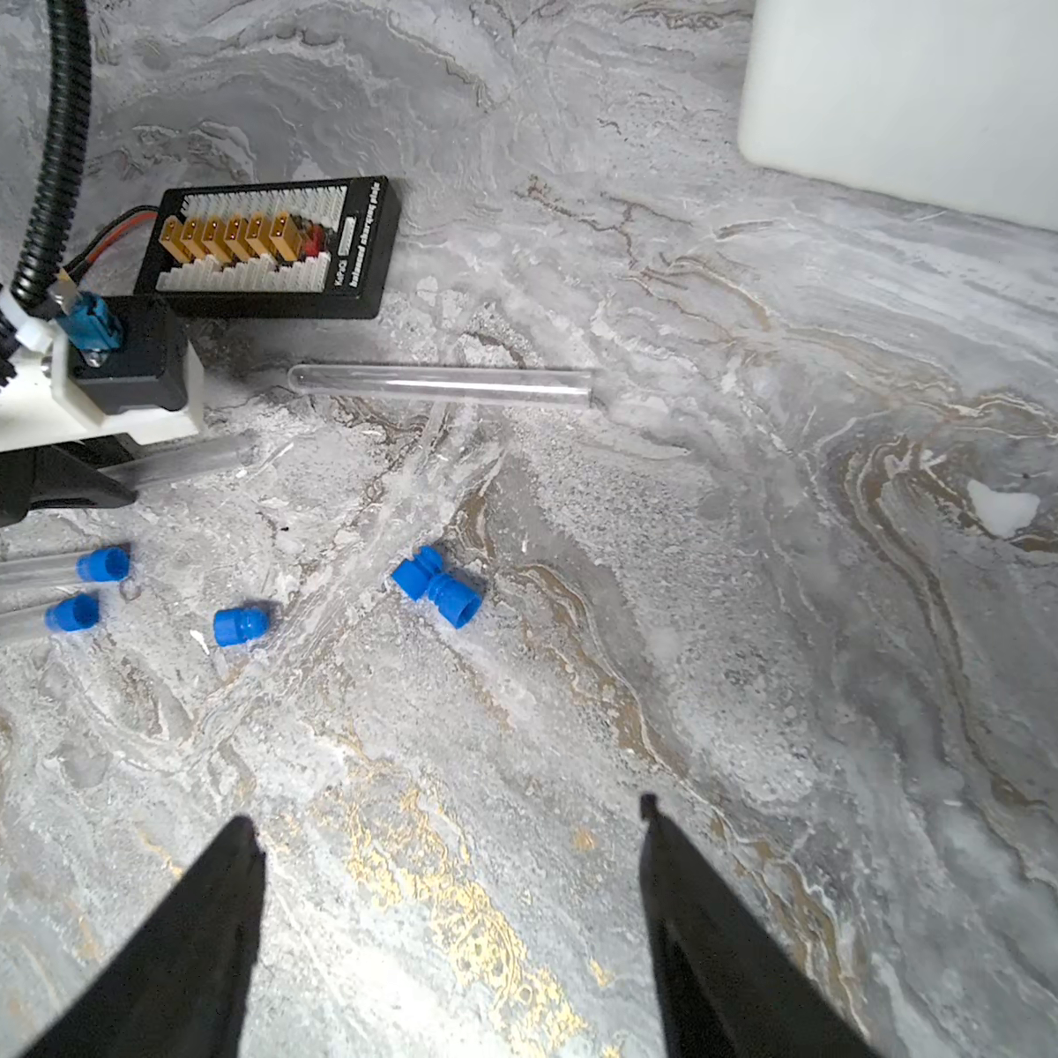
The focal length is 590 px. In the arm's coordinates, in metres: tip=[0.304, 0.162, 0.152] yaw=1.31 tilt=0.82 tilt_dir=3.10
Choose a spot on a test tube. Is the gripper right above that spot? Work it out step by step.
Test tube: pixel (363, 380)
Where the gripper would land: (546, 789)
Error right in the image ~ -0.081 m
Error up in the image ~ 0.173 m
Image right, in the arm's axes = (cos(yaw), sin(yaw)) = (cos(1.31), sin(1.31)) = (0.258, 0.966)
Image up, in the arm's axes = (-sin(yaw), cos(yaw)) = (-0.966, 0.258)
Move = error right * image right + error up * image up = -0.081 * (0.258, 0.966) + 0.173 * (-0.966, 0.258) = (-0.188, -0.034) m
Goal = tip + move = (0.304, 0.162) + (-0.188, -0.034) = (0.116, 0.128) m
Distance to move = sqrt((-0.188)**2 + (-0.034)**2) = 0.191 m
Lined up (within 0.02 m)? 0.191 >= 0.02, so no
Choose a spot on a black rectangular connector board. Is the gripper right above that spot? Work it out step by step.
Black rectangular connector board: pixel (251, 248)
Where the gripper would land: (546, 789)
Error right in the image ~ -0.146 m
Error up in the image ~ 0.250 m
Image right, in the arm's axes = (cos(yaw), sin(yaw)) = (cos(1.31), sin(1.31)) = (0.258, 0.966)
Image up, in the arm's axes = (-sin(yaw), cos(yaw)) = (-0.966, 0.258)
Move = error right * image right + error up * image up = -0.146 * (0.258, 0.966) + 0.250 * (-0.966, 0.258) = (-0.279, -0.077) m
Goal = tip + move = (0.304, 0.162) + (-0.279, -0.077) = (0.025, 0.085) m
Distance to move = sqrt((-0.279)**2 + (-0.077)**2) = 0.289 m
Lined up (within 0.02 m)? 0.289 >= 0.02, so no
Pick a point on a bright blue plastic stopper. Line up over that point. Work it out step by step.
Bright blue plastic stopper: pixel (105, 567)
Where the gripper would land: (546, 789)
Error right in the image ~ -0.213 m
Error up in the image ~ 0.091 m
Image right, in the arm's axes = (cos(yaw), sin(yaw)) = (cos(1.31), sin(1.31)) = (0.258, 0.966)
Image up, in the arm's axes = (-sin(yaw), cos(yaw)) = (-0.966, 0.258)
Move = error right * image right + error up * image up = -0.213 * (0.258, 0.966) + 0.091 * (-0.966, 0.258) = (-0.143, -0.182) m
Goal = tip + move = (0.304, 0.162) + (-0.143, -0.182) = (0.161, -0.020) m
Distance to move = sqrt((-0.143)**2 + (-0.182)**2) = 0.231 m
Lined up to begin with (within 0.02 m)? 0.231 >= 0.02, so no
